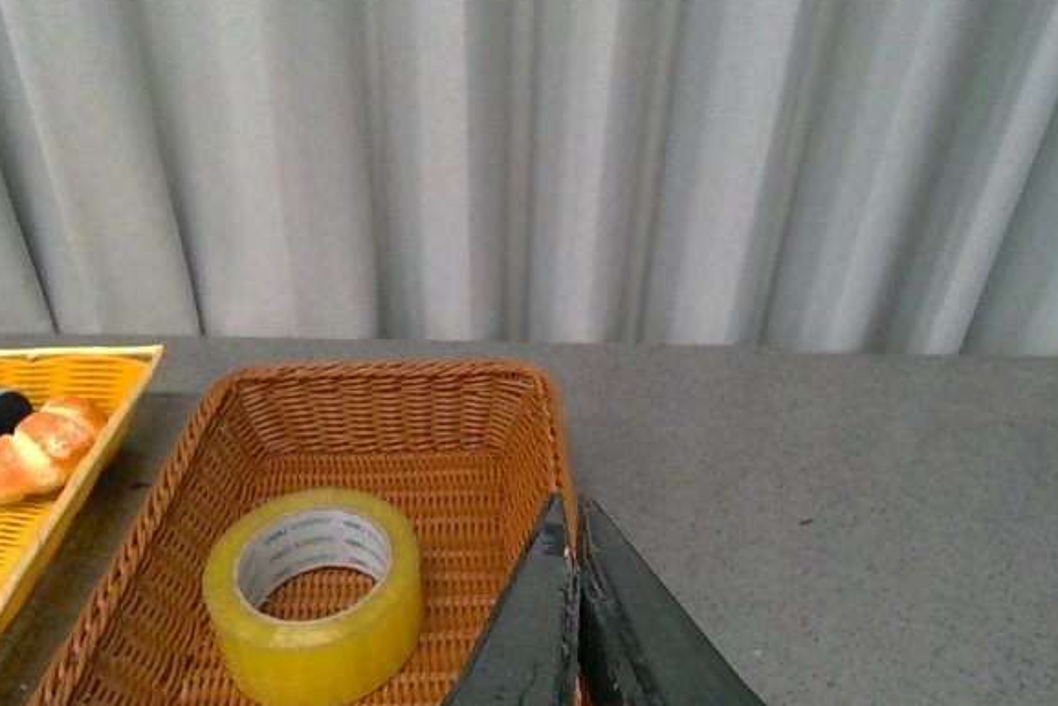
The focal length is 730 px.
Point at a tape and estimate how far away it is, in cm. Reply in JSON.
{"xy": [292, 664], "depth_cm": 33.9}
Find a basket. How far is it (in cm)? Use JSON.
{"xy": [459, 441], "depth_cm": 54.0}
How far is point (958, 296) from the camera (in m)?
0.652
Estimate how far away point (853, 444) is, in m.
0.568
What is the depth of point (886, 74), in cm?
58.0
